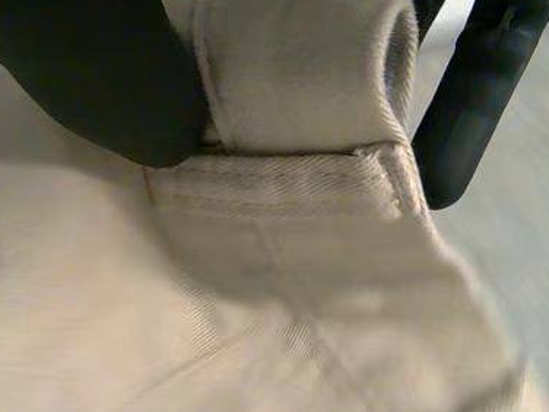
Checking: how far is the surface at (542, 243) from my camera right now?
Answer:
Its depth is about 66.1 cm.
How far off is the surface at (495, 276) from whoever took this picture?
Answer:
Close to 65.8 cm.
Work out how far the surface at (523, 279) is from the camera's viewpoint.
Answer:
I'd say 64.8 cm.
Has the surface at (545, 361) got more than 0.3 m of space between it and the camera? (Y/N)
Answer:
Y.
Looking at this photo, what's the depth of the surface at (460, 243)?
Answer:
The depth is 69.1 cm.
